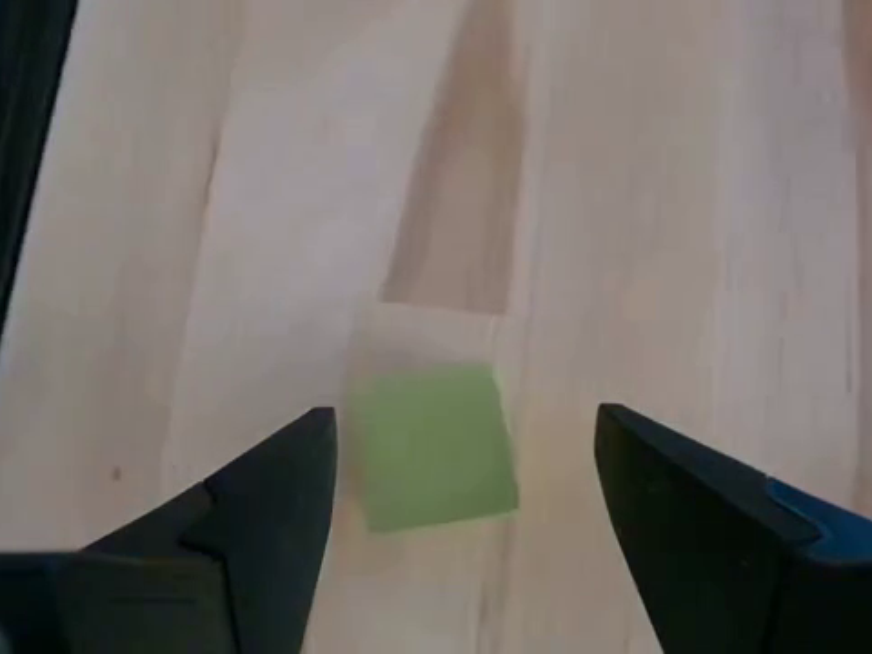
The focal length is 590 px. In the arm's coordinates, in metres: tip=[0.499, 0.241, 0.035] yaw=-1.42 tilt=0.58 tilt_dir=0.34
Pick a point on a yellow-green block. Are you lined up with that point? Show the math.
Yellow-green block: pixel (427, 415)
Spot straight below the gripper: (476, 434)
Error right in the image ≈ -0.012 m
Error up in the image ≈ 0.004 m
Image right, in the arm's axes = (cos(yaw), sin(yaw)) = (cos(-1.42), sin(-1.42)) = (0.150, -0.989)
Image up, in the arm's axes = (-sin(yaw), cos(yaw)) = (0.989, 0.150)
Move = error right × image right + error up × image up = -0.012 × (0.150, -0.989) + 0.004 × (0.989, 0.150) = (0.002, 0.012) m
Goal = tip + move = (0.499, 0.241) + (0.002, 0.012) = (0.501, 0.253) m
Length of the move = √(0.002² + 0.012²) = 0.012 m
Lined up (within 0.02 m)? 0.012 < 0.02, so yes
